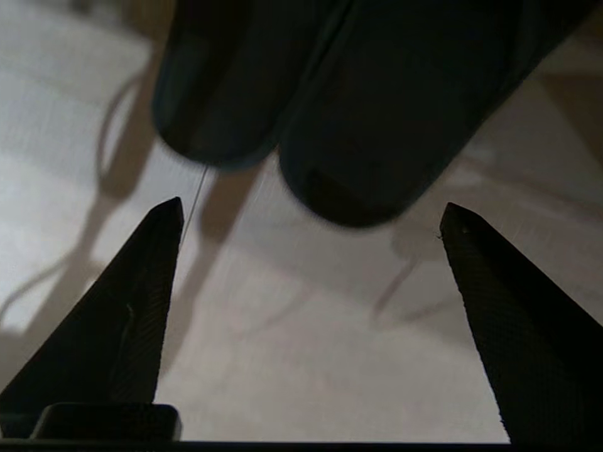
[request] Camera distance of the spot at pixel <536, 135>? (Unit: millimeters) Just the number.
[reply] 279
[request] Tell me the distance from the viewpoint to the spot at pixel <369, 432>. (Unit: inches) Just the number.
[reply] 13.3
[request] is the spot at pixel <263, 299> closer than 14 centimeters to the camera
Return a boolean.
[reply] False
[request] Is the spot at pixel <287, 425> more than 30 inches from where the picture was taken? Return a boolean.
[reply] False
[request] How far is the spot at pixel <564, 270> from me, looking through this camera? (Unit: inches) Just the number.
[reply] 11.6
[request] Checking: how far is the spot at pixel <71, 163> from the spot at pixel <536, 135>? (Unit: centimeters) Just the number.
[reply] 35.2
